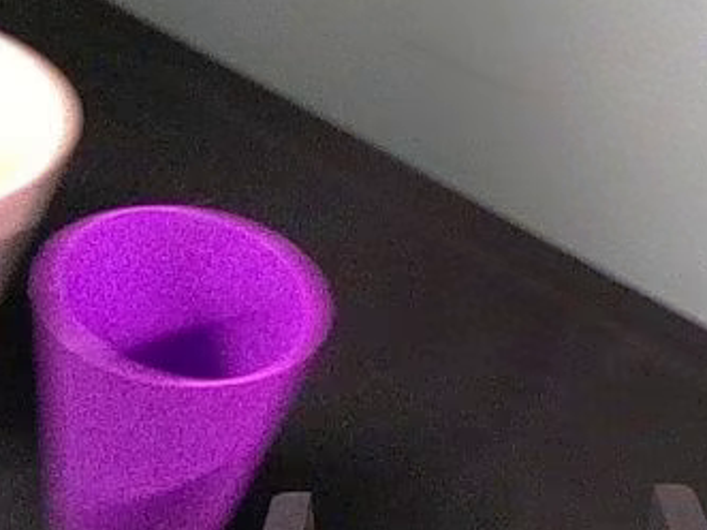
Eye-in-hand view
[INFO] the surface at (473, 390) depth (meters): 0.339
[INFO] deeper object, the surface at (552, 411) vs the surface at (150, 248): surface at (552, 411)
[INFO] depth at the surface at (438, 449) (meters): 0.314
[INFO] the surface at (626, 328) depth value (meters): 0.389
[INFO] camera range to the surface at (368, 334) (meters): 0.350
